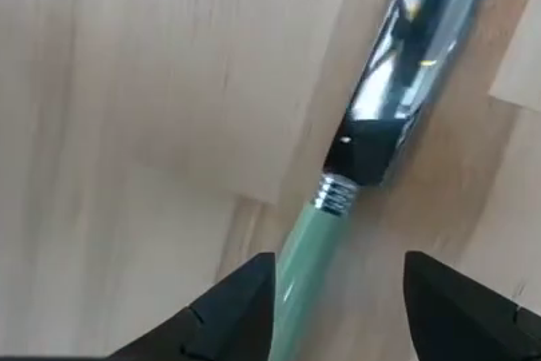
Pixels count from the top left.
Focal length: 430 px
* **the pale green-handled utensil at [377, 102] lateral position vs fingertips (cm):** right 1
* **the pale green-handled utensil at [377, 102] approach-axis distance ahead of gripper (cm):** 2
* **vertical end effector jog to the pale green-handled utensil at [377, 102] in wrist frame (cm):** up 4
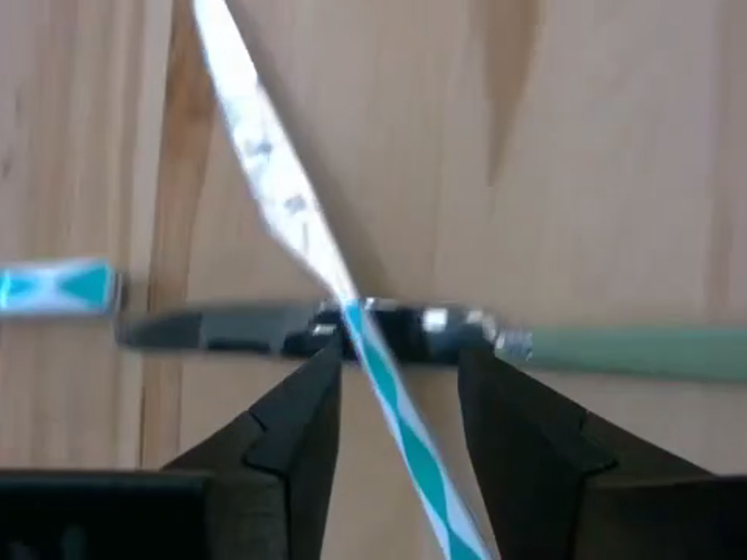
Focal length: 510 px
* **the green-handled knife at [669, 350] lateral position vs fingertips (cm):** right 9
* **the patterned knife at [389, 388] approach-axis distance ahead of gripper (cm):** 3
